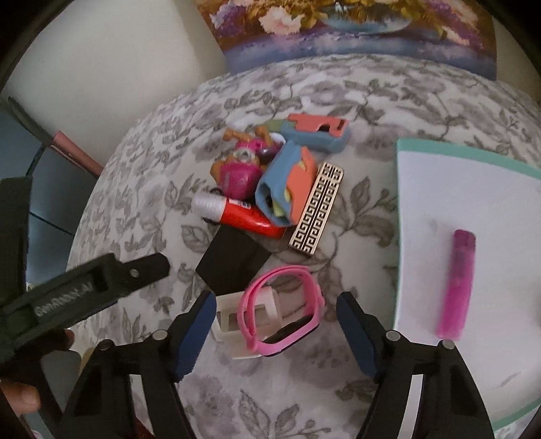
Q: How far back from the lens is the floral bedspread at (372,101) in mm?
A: 192 mm.
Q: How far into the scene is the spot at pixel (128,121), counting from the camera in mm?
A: 611 mm.
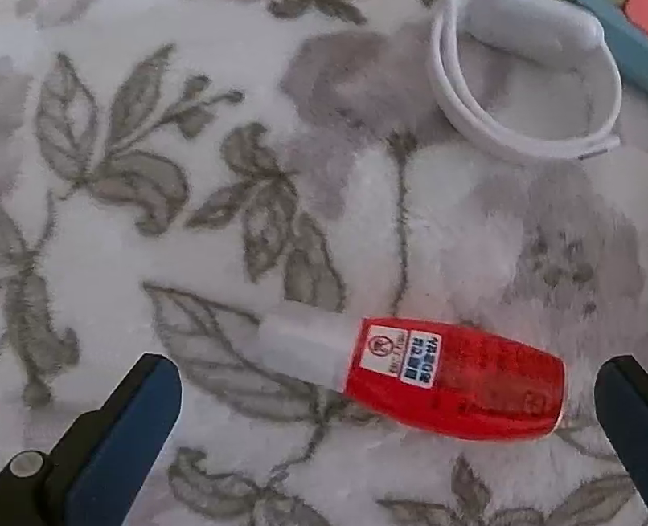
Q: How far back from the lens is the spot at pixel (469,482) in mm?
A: 122 mm.
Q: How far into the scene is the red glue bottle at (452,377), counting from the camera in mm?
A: 108 mm.
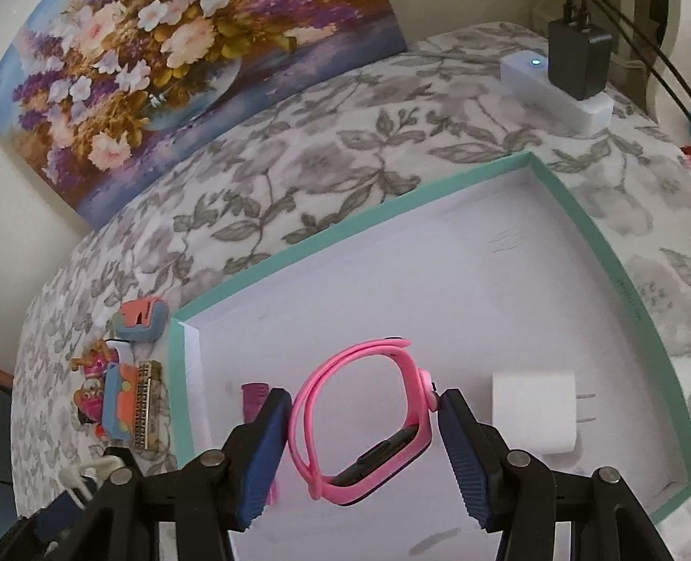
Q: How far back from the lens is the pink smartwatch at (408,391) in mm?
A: 119 mm.
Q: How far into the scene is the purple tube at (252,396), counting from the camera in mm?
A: 194 mm.
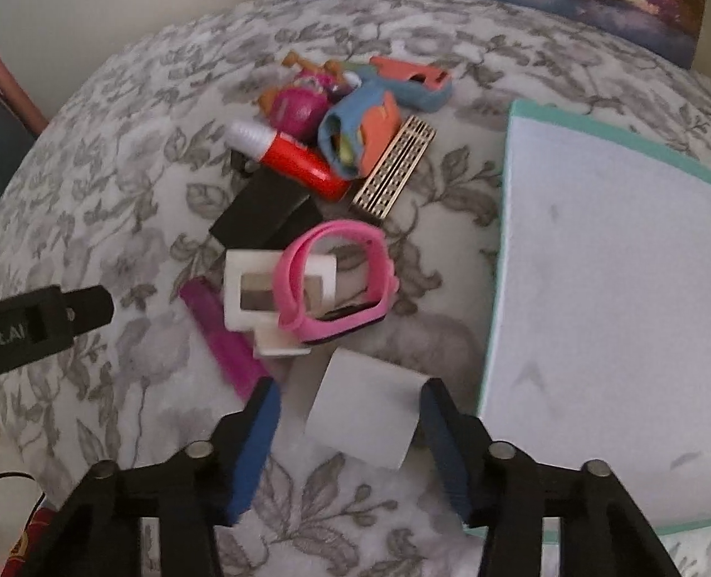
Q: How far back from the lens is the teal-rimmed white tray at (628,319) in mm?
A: 140 mm.
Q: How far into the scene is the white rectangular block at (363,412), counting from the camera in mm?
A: 127 mm.
